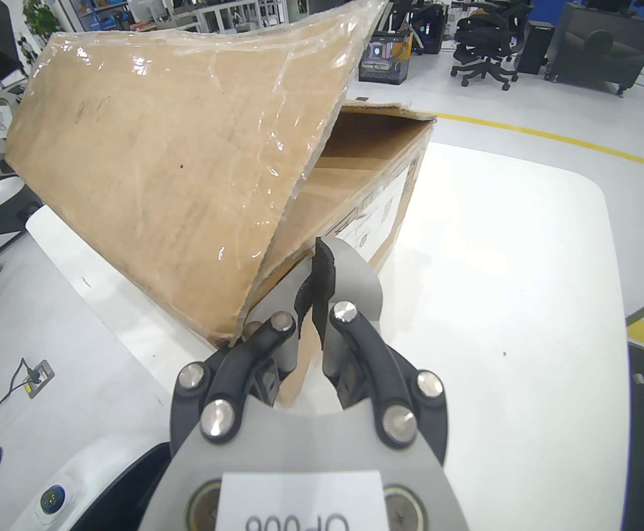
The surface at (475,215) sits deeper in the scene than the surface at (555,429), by 16.1 cm.
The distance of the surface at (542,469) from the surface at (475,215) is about 29.5 cm.
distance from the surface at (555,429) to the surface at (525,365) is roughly 5.5 cm
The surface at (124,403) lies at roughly 81.5 cm from the camera.
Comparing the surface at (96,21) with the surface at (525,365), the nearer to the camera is the surface at (525,365).
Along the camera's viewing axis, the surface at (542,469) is 16.6 cm out.
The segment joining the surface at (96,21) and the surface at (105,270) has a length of 616.3 cm.
